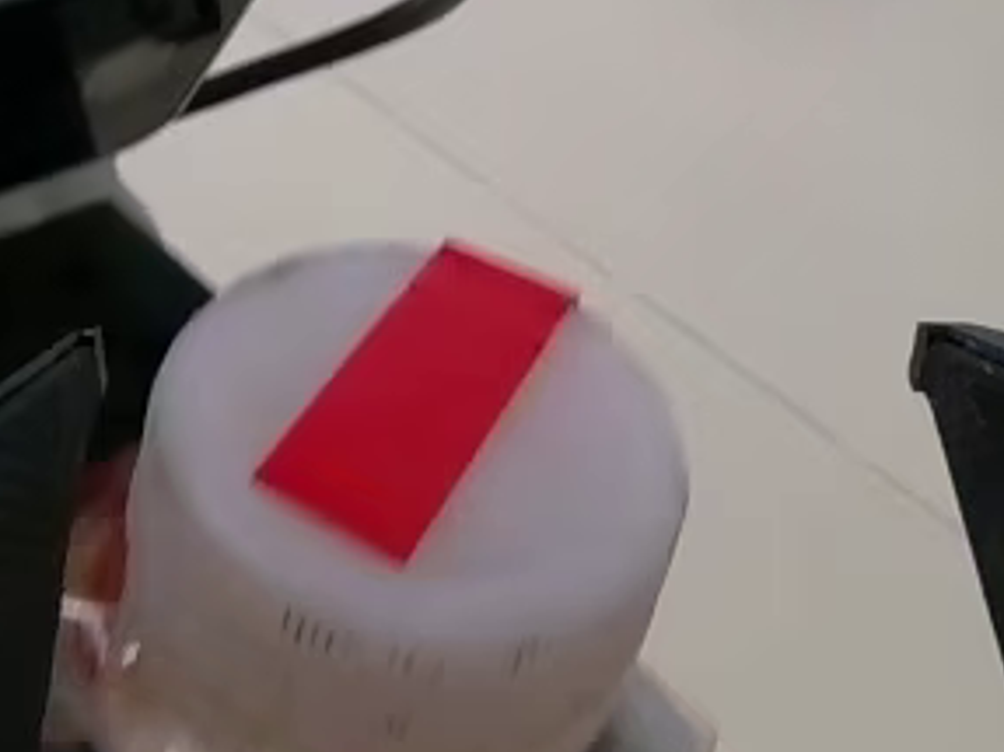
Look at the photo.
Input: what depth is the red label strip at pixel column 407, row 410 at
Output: 10.6 cm
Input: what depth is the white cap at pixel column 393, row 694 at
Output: 9.6 cm
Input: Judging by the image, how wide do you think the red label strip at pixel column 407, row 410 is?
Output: 1.3 cm
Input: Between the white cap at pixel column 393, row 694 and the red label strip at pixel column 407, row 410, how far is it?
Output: 2.1 cm
